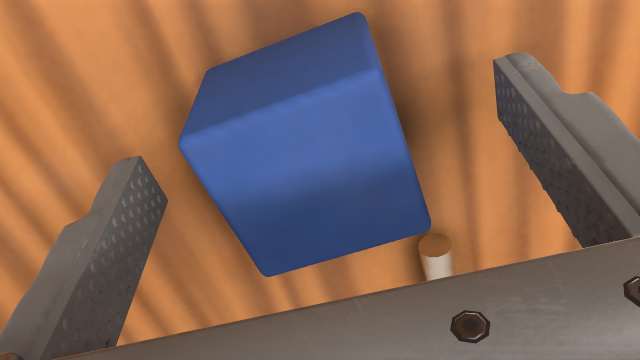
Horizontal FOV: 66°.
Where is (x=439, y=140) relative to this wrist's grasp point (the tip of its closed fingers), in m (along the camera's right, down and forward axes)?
(0.046, -0.001, 0.029)

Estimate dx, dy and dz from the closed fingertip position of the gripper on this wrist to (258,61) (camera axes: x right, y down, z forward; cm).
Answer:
(-1.7, -2.2, -0.5)

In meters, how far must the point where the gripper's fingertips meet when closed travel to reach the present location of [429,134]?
0.050

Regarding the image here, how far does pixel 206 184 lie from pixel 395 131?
0.052 m

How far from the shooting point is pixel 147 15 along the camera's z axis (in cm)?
15.3

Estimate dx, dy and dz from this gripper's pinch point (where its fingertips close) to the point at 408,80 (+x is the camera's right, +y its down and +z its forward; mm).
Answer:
(32, -20, 14)

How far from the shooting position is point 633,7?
15.5 cm

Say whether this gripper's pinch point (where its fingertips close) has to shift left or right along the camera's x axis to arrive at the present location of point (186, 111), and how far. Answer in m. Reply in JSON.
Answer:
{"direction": "left", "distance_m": 0.046}

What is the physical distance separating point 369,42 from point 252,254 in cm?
7.1

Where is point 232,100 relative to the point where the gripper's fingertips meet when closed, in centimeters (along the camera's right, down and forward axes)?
(-2.2, -0.8, -2.2)

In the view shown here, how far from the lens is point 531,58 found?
0.437ft

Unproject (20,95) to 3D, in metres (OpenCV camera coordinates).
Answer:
(-0.103, -0.029, 0.168)

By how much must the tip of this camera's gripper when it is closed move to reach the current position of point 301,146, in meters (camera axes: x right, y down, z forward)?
(-0.004, 0.005, -0.028)

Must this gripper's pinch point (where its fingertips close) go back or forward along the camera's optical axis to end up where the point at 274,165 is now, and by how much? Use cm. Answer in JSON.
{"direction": "back", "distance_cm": 2.5}

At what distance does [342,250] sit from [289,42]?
0.066 m

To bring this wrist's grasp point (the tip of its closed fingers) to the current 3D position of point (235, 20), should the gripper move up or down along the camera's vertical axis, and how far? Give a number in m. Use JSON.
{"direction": "up", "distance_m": 0.036}

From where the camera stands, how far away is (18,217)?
200 mm

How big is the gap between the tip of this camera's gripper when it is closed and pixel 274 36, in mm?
35

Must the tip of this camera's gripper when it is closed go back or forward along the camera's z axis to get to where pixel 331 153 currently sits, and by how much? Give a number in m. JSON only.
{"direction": "back", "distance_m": 0.026}

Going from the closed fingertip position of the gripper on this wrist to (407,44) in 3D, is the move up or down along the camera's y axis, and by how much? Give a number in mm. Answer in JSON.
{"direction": "up", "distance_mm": 30}
